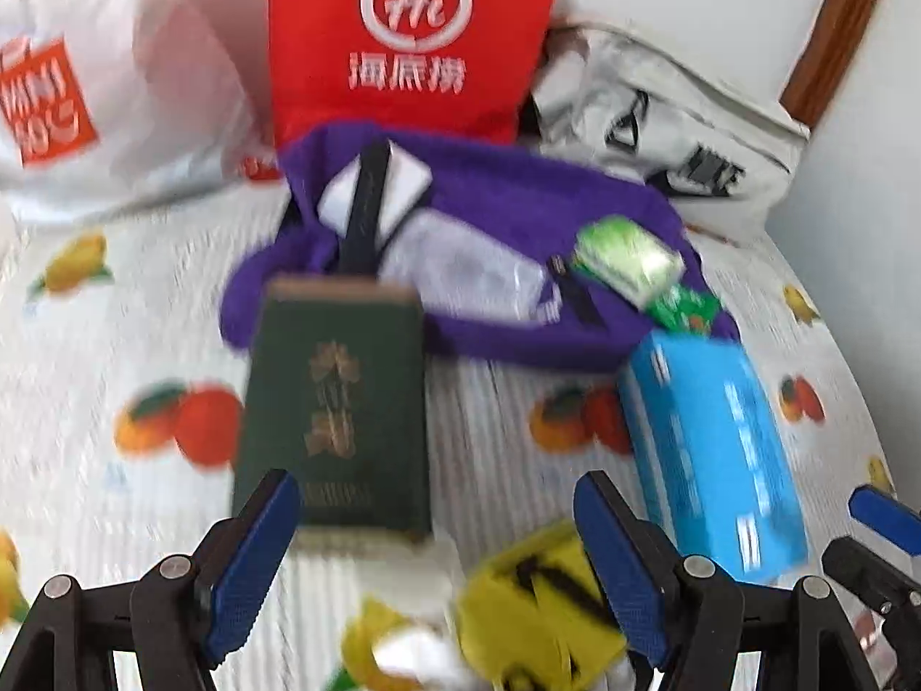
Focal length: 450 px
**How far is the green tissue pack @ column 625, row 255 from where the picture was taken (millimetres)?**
302 mm

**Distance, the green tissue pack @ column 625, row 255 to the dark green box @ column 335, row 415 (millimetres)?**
241 mm

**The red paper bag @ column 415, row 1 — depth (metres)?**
0.258 m

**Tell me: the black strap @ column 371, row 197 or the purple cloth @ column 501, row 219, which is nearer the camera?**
The black strap

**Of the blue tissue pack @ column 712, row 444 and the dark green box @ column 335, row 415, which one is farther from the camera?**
The blue tissue pack

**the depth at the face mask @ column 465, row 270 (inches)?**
11.8 in

